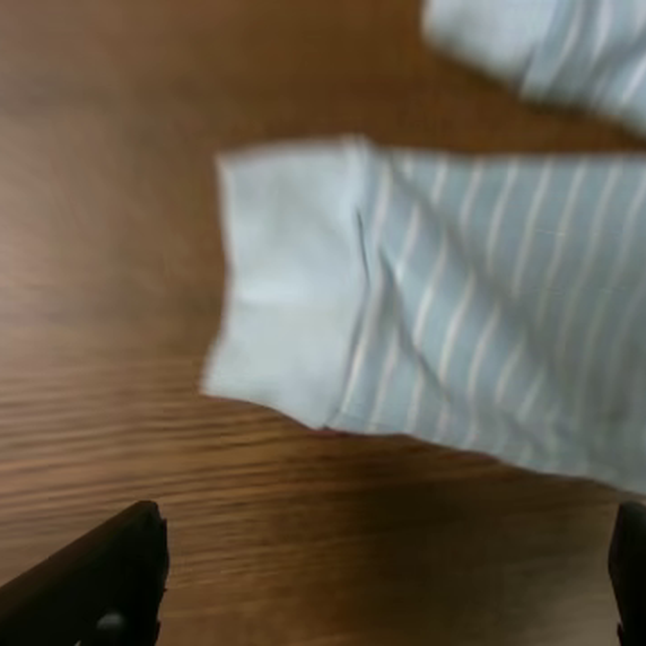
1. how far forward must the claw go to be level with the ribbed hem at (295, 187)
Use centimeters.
approximately 7.5 centimeters
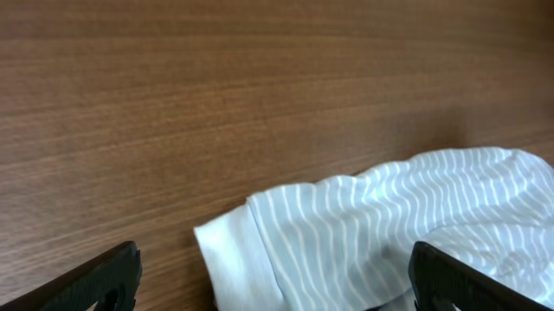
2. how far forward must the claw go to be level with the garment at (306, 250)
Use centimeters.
approximately 5.4 centimeters
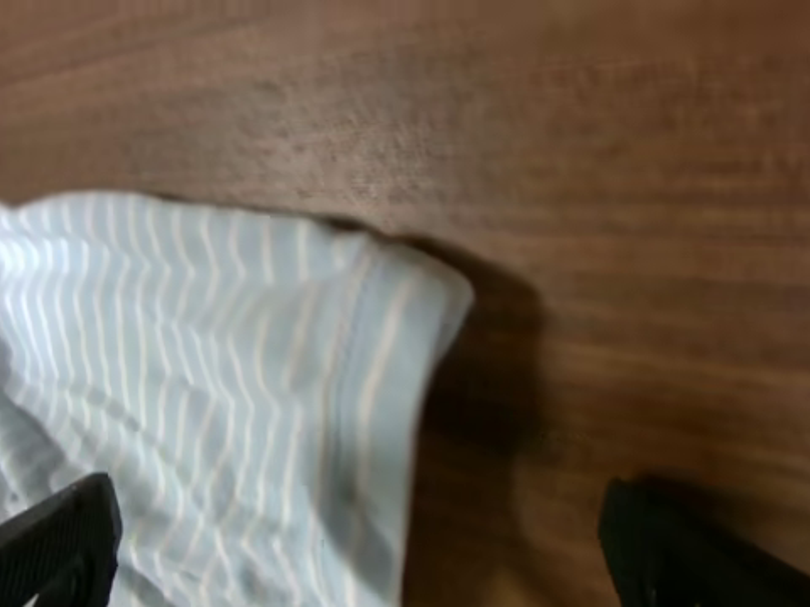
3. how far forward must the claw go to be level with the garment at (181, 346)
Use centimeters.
approximately 6.3 centimeters
